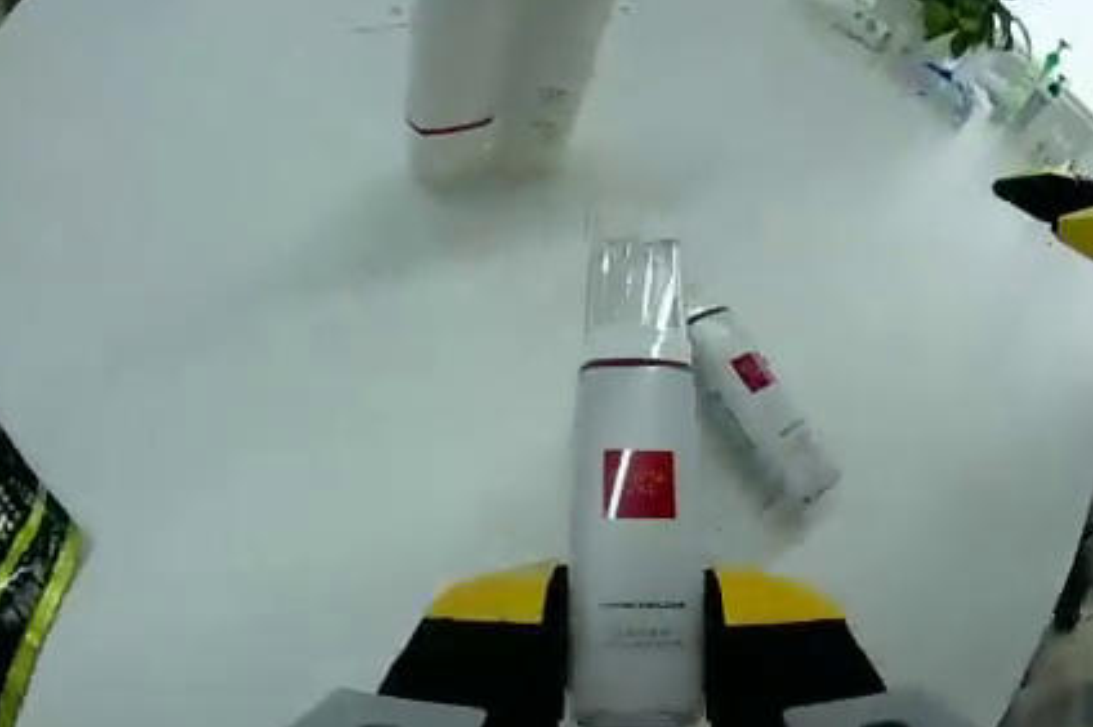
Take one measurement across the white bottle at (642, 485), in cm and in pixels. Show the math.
True size ~ 2.5 cm
Edge pixels: (573, 485), (694, 485)
Size in pixels = 694 - 573 = 121 px
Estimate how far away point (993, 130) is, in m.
0.811
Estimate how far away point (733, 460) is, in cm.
20.6
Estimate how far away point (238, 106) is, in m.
0.242
